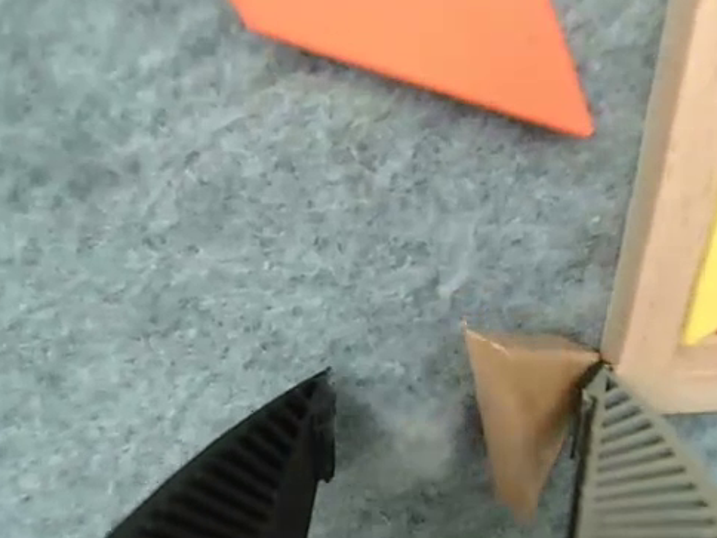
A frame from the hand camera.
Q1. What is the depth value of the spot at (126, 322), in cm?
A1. Around 11.2 centimeters.

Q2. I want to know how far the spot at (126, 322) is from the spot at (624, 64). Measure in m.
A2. Around 0.087 meters.

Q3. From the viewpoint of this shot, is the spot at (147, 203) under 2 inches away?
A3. No.

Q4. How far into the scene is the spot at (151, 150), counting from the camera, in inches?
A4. Around 3.9 inches.

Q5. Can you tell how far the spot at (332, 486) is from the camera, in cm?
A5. Around 13.2 centimeters.

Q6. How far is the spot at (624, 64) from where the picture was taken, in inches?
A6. Around 3.8 inches.

